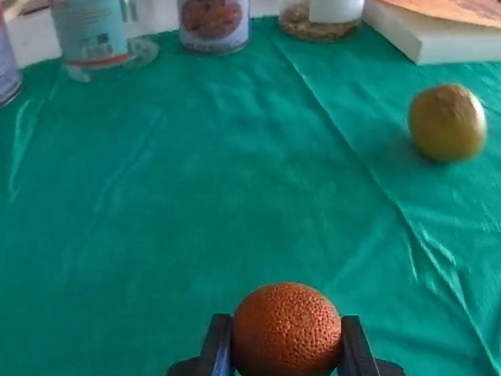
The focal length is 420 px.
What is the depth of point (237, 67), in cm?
32.6
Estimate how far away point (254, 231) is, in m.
0.21
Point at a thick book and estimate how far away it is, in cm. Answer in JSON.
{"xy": [457, 28], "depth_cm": 35.1}
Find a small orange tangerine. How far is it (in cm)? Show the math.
Position in the image: (285, 336)
Endpoints: (230, 338), (342, 338)
Size in the image = 342 - 230 = 112 px
True size ≈ 2.8 cm
Distance from the camera = focal length * true size / size in the image = 420 * 2.8 / 112 = 10.5 cm
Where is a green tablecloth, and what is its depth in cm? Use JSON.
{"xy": [84, 232], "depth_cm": 21.0}
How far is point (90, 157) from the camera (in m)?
0.25
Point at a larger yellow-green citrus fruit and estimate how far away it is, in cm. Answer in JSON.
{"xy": [446, 123], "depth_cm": 23.2}
